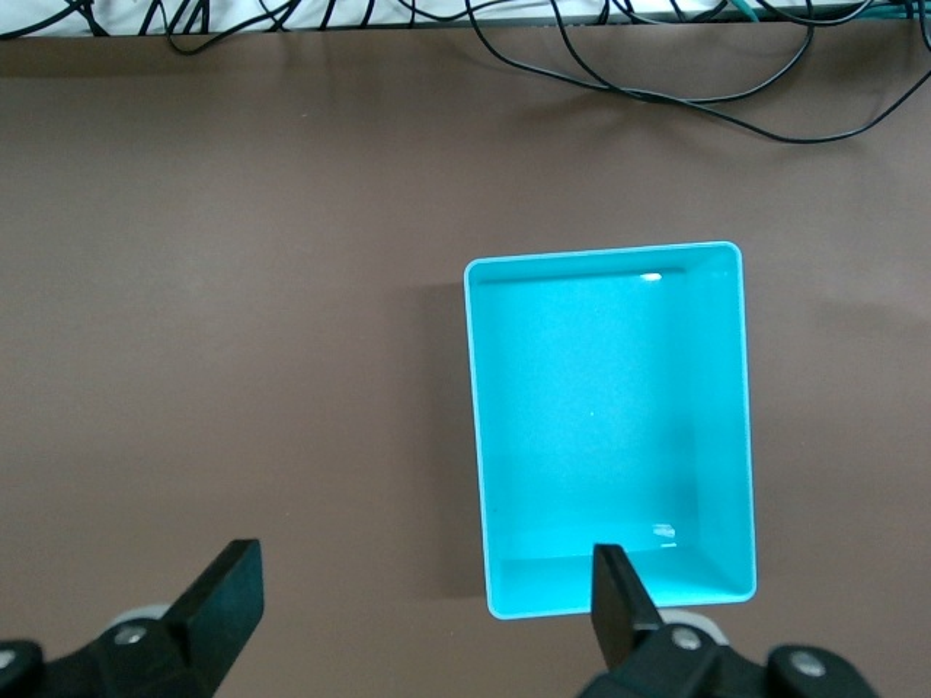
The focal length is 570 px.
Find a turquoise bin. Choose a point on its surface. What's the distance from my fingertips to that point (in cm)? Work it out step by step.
Where the fingertips would meet: pixel (431, 556), depth ≈ 16.4 cm
Turquoise bin: pixel (608, 352), depth ≈ 58.9 cm
Ahead = object depth - fingertip depth = 58.9 - 16.4 = 42.5 cm
Right of the fingertips ≈ 15.7 cm
Down from the fingertips ≈ -5.8 cm
Distance = sqrt(ahead^2 + right^2 + down^2) = sqrt(42.5^2 + 15.7^2 + (-5.8)^2) = 45.7 cm
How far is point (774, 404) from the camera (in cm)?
59.0
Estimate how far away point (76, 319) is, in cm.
59.2
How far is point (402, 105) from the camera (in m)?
0.58
